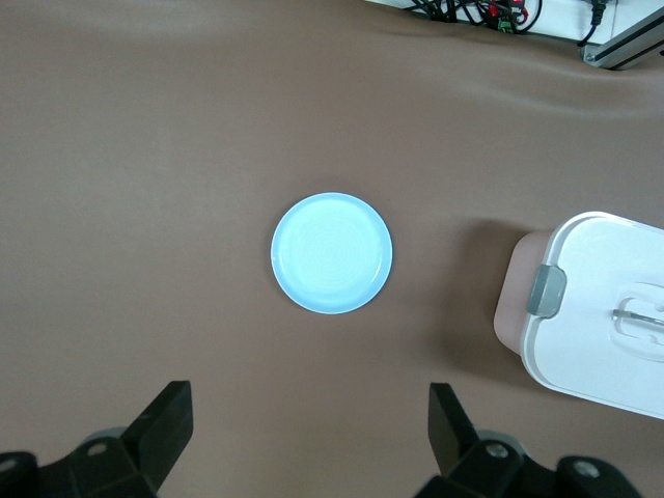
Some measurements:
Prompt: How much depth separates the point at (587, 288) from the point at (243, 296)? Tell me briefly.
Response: I'd say 11.8 cm.

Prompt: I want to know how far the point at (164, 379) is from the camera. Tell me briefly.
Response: Around 62.1 cm.

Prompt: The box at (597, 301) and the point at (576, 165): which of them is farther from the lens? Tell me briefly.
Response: The point at (576, 165) lies farther out.

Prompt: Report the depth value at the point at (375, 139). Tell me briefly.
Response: Depth: 63.3 cm.

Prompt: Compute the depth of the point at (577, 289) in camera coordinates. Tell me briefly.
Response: Estimated at 50.7 cm.

